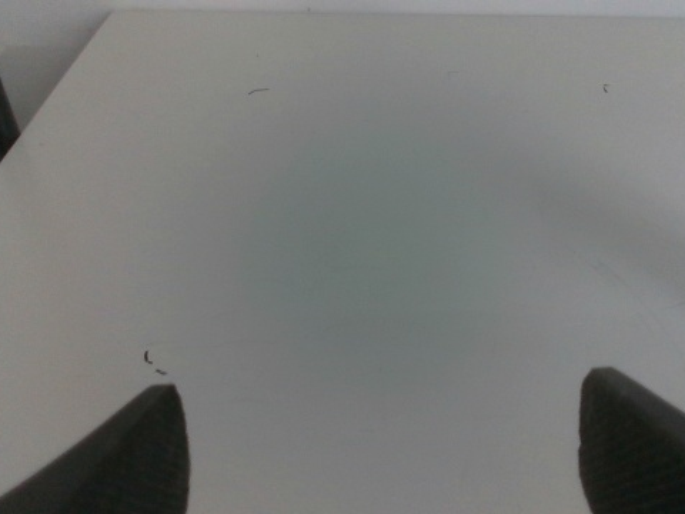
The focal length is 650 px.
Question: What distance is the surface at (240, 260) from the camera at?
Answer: about 0.332 m

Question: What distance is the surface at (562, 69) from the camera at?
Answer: about 0.499 m

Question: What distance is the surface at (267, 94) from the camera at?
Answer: about 0.468 m

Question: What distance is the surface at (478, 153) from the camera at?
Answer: about 0.405 m

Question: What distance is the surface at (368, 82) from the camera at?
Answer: about 0.483 m

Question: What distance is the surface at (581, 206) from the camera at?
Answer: about 0.363 m

